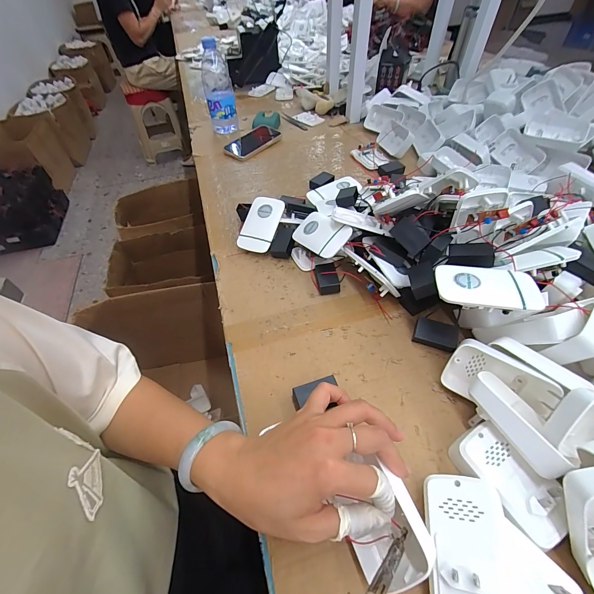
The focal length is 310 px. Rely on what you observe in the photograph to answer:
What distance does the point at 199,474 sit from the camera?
0.246 m

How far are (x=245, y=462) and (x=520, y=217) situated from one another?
1.405 ft

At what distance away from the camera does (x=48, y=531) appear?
0.588 feet

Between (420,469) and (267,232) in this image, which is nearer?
(420,469)

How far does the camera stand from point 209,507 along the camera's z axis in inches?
16.49

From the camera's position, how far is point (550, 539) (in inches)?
9.40

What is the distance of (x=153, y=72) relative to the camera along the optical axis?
6.520 ft

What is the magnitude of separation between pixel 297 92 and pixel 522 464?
1.091 metres

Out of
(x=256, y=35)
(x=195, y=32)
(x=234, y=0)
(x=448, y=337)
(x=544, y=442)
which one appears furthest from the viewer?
(x=195, y=32)

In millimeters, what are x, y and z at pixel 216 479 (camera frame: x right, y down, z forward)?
(-62, 140, 234)

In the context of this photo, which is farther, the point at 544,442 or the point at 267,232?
the point at 267,232

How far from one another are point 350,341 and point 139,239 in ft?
3.660

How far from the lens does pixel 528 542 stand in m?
0.238

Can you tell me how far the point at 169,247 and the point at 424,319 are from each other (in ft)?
3.670

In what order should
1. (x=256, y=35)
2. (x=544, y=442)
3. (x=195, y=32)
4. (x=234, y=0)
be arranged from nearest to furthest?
1. (x=544, y=442)
2. (x=256, y=35)
3. (x=234, y=0)
4. (x=195, y=32)

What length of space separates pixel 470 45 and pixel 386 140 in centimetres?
42.8

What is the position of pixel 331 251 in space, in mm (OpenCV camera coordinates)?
(48, -64, 426)

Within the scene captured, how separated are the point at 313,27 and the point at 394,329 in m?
1.719

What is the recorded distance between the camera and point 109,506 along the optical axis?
22.8cm

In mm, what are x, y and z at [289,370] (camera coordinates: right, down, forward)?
(-9, 87, 363)

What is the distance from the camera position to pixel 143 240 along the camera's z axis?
3.993ft

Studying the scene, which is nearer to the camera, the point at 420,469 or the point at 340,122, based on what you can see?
the point at 420,469

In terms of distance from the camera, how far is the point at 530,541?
0.784 feet
